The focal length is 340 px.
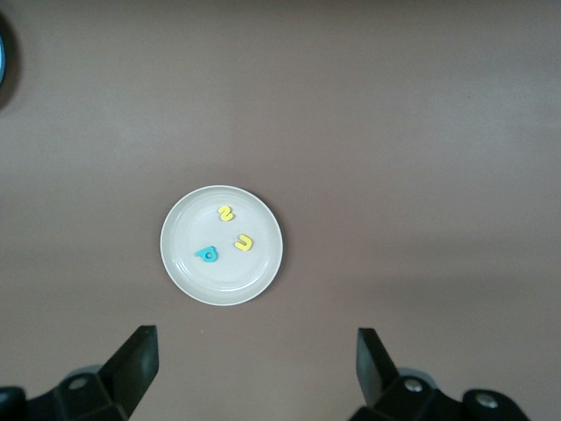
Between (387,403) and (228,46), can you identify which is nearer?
(387,403)

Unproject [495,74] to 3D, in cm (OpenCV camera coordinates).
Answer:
(33.2, -21.5, 52.3)

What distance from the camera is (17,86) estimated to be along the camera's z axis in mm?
551

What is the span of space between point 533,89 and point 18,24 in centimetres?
82.0

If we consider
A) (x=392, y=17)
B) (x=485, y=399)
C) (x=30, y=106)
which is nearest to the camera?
(x=485, y=399)

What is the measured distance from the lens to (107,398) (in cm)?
10.4

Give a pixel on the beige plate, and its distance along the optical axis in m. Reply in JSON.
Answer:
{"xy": [186, 259], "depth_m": 0.568}

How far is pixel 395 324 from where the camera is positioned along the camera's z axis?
0.576 metres

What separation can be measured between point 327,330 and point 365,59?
0.448 meters

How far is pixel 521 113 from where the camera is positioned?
52.9 centimetres

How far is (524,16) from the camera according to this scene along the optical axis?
0.512 meters

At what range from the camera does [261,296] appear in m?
0.579

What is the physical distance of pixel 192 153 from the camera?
55.4 cm

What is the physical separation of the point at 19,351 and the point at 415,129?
789 millimetres

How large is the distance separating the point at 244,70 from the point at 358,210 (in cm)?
28.9

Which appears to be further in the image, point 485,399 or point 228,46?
point 228,46

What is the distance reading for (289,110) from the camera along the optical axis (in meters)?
0.541

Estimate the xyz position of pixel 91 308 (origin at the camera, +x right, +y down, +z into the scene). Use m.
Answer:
(-0.337, 0.170, 0.593)
